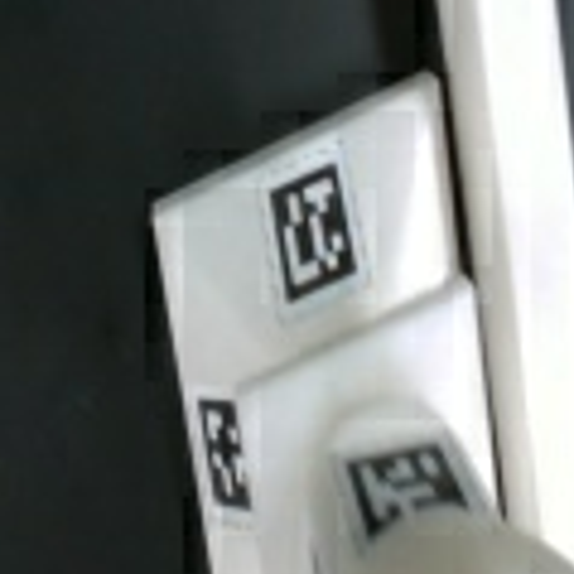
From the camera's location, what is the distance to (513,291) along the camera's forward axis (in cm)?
21.0

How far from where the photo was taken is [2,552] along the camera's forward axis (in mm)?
232

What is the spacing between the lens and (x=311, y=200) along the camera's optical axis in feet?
0.709

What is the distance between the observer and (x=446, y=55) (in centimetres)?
21.7

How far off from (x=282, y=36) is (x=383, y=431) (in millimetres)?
82

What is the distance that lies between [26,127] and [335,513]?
115 millimetres

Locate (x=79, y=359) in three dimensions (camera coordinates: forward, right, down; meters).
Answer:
(0.226, -0.062, 0.012)

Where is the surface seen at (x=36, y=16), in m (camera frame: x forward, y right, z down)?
(0.208, -0.071, -0.043)

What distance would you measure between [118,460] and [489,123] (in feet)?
0.400

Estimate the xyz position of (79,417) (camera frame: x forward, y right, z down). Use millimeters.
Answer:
(229, -63, 22)

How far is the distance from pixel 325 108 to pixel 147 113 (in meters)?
0.053

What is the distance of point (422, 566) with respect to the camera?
123mm

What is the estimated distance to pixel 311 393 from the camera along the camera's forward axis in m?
0.172

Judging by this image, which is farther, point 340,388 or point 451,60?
point 451,60

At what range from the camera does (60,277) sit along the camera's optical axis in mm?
222

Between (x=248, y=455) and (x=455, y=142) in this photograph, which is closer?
(x=248, y=455)

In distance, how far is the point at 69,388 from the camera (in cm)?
22.8

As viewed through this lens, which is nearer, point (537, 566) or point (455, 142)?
point (537, 566)

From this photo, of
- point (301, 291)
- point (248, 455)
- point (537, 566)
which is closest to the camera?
point (537, 566)

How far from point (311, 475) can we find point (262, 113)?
73 mm

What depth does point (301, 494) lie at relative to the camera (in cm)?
17.5

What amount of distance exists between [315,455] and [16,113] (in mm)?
104

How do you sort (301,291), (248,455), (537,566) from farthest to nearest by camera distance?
(301,291) > (248,455) > (537,566)
